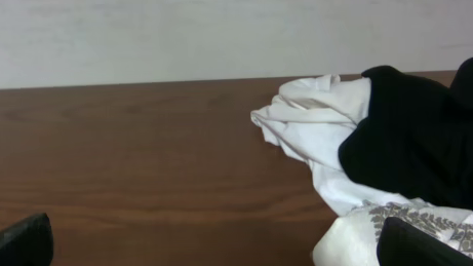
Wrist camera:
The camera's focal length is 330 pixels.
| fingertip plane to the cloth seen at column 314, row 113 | 280 millimeters |
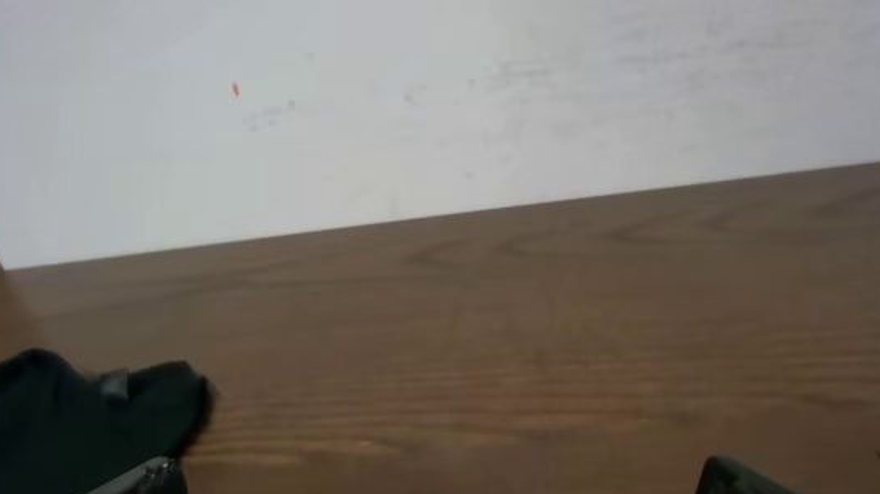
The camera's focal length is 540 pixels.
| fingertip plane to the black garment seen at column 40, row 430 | 193 millimeters |
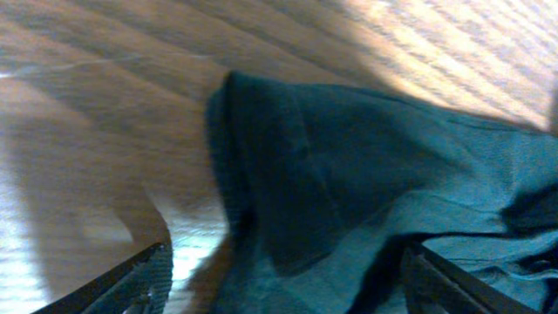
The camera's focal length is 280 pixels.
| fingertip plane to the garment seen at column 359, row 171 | 19 millimeters |
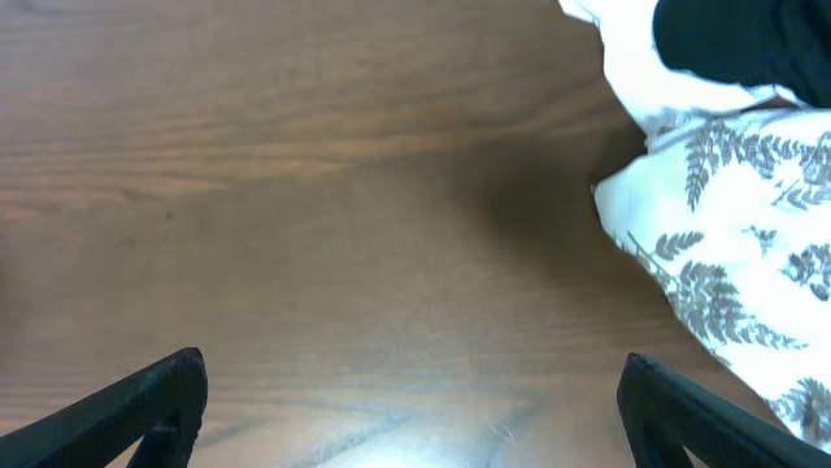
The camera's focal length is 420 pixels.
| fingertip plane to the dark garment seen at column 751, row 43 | 211 millimeters |
